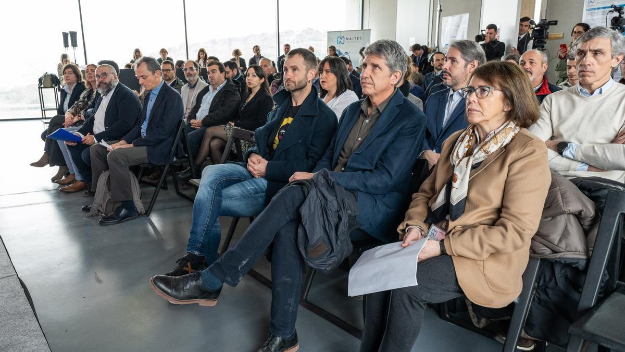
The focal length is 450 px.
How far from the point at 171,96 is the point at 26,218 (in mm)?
1522

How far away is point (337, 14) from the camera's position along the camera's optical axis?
14.0 metres

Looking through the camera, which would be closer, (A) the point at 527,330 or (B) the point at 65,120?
(A) the point at 527,330

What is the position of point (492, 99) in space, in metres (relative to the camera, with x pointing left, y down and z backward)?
(-0.62, -0.26, -1.55)

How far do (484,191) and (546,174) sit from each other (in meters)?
0.19

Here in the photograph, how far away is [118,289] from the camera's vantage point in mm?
2412

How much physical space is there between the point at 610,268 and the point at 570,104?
0.93 meters

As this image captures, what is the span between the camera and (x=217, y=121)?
477cm

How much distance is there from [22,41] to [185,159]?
9091mm

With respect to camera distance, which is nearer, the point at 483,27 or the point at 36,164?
the point at 36,164

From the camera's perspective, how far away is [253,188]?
2.41 meters

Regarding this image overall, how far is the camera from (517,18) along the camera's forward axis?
712cm

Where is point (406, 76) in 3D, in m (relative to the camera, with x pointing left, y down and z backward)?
(-0.72, -0.76, -3.43)

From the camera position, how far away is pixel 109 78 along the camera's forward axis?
4.13m

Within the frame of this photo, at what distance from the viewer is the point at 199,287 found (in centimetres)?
209

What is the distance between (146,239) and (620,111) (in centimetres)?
288

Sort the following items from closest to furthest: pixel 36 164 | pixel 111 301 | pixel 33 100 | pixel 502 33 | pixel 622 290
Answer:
pixel 622 290 → pixel 111 301 → pixel 36 164 → pixel 502 33 → pixel 33 100

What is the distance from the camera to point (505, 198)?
4.74ft

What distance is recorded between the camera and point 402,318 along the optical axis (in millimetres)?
1467

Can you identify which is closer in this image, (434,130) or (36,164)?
(434,130)

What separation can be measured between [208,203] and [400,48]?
122 cm

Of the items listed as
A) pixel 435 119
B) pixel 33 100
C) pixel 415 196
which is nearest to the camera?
pixel 415 196

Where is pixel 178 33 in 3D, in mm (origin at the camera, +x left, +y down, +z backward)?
(3434, -3655, -11523)
